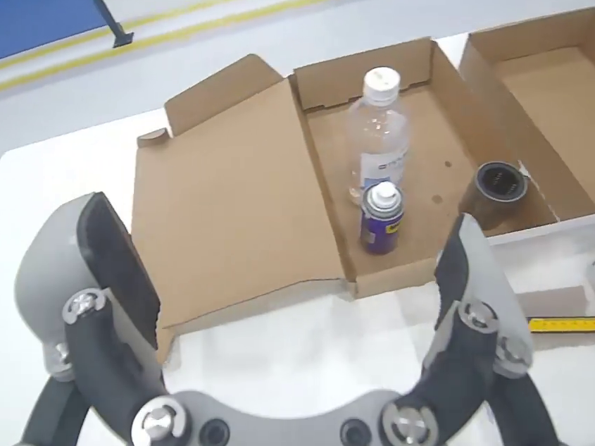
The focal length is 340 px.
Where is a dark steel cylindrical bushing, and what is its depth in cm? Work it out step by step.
Pixel: (499, 186)
Edges: (471, 180), (515, 208)
Size in the image = √((515 − 471)² + (208 − 180)²) = 52 px
True size ≈ 5.1 cm
Depth = focal length × true size / size in the image = 340 × 5.1 / 52 = 33.3 cm
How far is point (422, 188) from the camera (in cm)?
43.2
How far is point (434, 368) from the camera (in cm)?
7.5
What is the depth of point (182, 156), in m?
0.505
